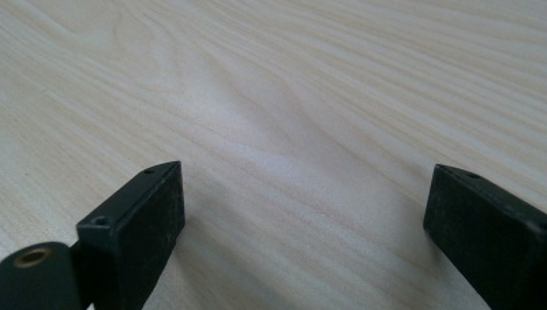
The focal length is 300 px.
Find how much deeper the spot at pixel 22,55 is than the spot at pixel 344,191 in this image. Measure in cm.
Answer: 3.5 cm
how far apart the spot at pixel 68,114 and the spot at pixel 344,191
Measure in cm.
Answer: 11.7 cm
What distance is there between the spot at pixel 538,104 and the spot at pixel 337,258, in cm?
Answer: 11.0 cm
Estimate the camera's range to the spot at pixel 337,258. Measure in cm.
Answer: 9.6 cm
